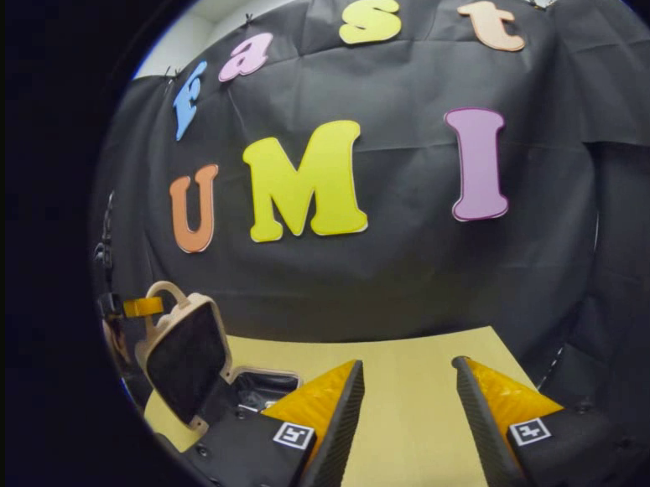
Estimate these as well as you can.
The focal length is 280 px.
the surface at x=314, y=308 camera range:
83 cm
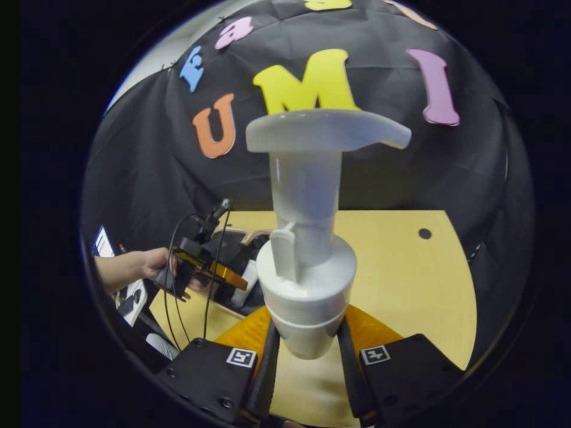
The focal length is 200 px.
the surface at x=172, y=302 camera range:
58 cm
